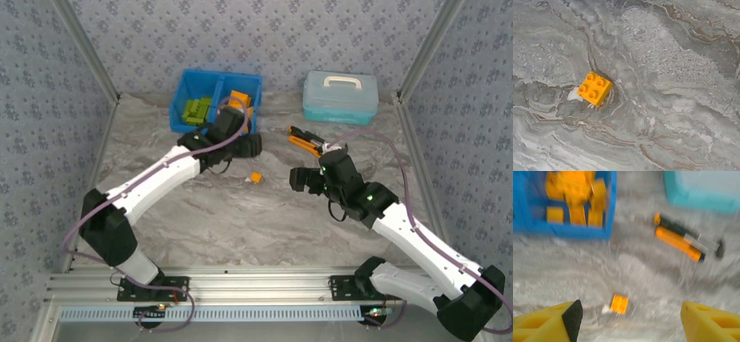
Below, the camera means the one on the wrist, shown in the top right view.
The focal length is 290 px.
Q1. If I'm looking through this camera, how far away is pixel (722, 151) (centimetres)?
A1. 27.4

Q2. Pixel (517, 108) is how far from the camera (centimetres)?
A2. 38.8

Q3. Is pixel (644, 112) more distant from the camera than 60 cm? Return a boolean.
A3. False

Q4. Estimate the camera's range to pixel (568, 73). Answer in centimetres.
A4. 37.7

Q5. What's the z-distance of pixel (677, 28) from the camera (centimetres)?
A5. 34.0

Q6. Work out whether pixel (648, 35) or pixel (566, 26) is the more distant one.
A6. pixel (566, 26)

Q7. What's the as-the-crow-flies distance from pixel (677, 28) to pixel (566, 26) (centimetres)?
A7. 15.5

